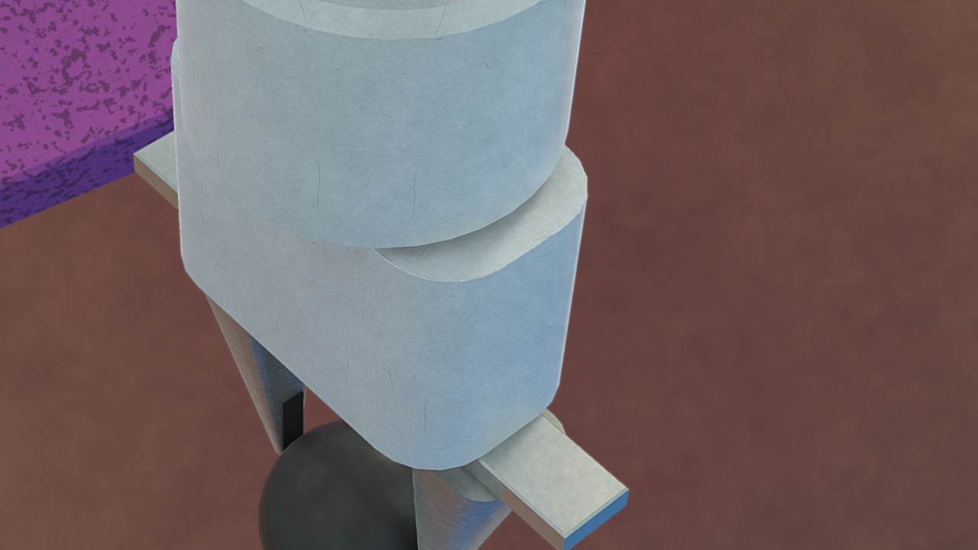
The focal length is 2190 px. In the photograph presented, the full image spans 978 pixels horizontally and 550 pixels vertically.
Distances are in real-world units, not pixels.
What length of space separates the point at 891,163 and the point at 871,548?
0.288 metres

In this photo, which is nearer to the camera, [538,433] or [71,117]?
[538,433]

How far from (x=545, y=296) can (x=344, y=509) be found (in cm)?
9.3

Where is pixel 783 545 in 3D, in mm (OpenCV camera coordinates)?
(200, 183, 1488)

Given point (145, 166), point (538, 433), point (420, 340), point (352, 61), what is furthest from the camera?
point (145, 166)

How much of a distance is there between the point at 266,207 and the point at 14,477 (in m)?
1.200

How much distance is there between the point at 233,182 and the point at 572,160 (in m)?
0.059

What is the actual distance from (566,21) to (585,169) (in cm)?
125.2

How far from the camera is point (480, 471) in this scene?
1.303ft

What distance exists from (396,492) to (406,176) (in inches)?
4.84

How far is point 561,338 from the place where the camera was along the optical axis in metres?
0.393

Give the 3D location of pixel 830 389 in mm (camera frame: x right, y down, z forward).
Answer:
(238, 80, 1528)

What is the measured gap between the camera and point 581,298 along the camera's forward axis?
1554mm

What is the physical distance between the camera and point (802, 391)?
1.528 metres

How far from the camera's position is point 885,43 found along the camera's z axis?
1.626 m

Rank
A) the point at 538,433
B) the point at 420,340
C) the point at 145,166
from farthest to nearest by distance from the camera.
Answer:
the point at 145,166 → the point at 538,433 → the point at 420,340

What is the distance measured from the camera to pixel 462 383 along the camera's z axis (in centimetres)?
37.6

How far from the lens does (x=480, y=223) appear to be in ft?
1.174

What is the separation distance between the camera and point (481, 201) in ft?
1.161

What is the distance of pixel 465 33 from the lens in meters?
0.323

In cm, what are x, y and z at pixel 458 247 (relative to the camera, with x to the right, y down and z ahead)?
(-0.5, -0.5, 36.0)

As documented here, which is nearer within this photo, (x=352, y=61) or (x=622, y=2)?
(x=352, y=61)

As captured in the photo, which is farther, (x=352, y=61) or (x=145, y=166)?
(x=145, y=166)
